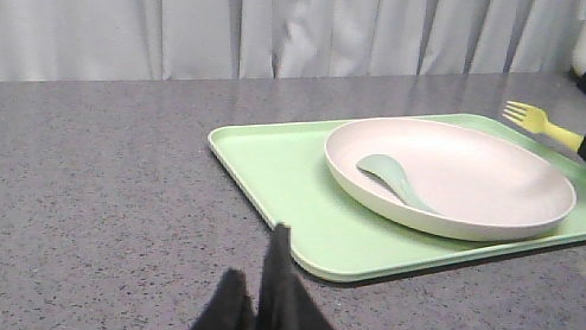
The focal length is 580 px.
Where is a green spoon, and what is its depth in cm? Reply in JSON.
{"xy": [380, 165], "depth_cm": 55.6}
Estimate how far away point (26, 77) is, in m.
0.721
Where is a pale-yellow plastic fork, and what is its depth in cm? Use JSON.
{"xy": [530, 118], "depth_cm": 66.2}
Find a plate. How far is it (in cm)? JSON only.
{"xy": [491, 190], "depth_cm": 57.0}
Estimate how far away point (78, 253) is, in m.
0.411
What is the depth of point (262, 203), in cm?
49.8
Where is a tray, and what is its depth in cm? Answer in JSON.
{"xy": [343, 243], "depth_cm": 45.5}
